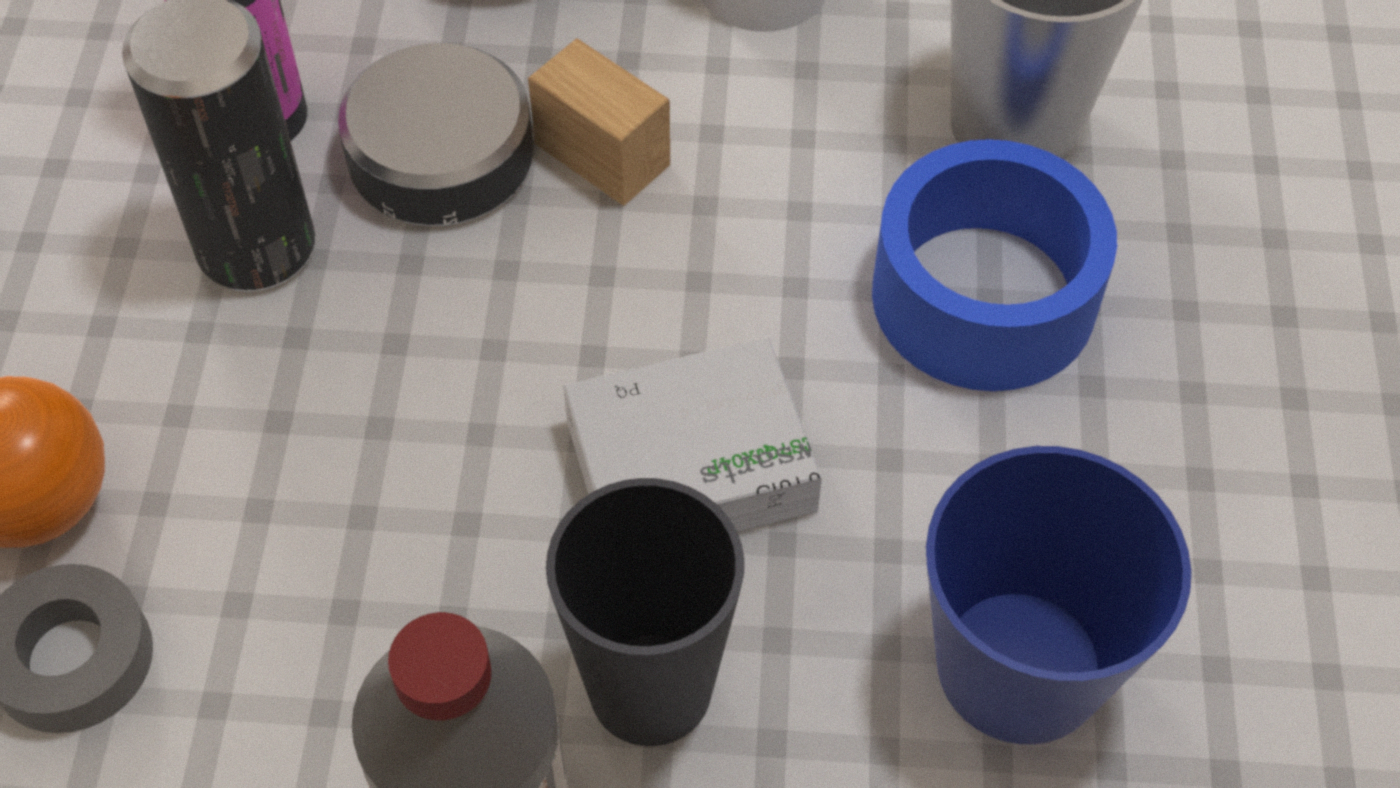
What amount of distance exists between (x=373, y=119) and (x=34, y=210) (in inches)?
6.34

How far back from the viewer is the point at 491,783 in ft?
1.921

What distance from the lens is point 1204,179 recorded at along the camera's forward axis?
33.79 inches

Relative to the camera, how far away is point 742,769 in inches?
27.71

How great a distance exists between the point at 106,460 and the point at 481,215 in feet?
0.634

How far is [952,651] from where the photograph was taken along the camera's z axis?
66.3cm

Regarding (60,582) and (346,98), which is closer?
(60,582)

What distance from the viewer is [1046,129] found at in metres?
0.828

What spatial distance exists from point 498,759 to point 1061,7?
45.4 centimetres

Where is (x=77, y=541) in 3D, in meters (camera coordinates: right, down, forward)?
(-0.250, 0.059, 0.755)

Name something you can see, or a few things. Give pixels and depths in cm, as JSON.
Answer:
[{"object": "can", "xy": [436, 134], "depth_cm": 82.5}]

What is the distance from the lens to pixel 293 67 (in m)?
0.846

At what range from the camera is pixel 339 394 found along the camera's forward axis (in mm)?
793

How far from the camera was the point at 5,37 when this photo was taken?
902 mm

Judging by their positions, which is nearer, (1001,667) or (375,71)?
(1001,667)

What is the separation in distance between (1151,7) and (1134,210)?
0.128 metres

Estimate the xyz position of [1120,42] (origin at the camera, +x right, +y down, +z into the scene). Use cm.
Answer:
(17.8, -14.9, 79.5)

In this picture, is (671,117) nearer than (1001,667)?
No
